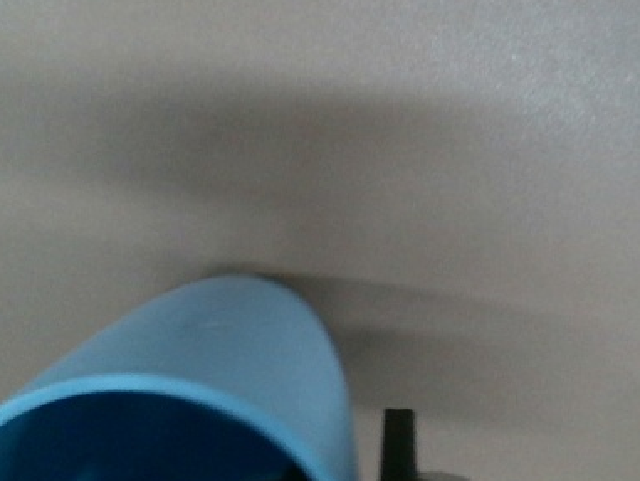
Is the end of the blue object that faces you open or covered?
It is open, and its dark blue inside can be seen.
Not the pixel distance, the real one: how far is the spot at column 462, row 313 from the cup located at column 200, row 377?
9.7 centimetres.
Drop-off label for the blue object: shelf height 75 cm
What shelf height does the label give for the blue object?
75 cm
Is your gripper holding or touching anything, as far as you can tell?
I can't tell, because only a small black piece that may be part of my gripper is visible near the blue object.
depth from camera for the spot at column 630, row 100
17.3 centimetres.
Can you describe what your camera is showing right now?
A light blue, cup-like object with a darker blue inside sits at the lower left against a plain greyish-beige surface with soft shadows, and a small black piece pokes in at the bottom edge.
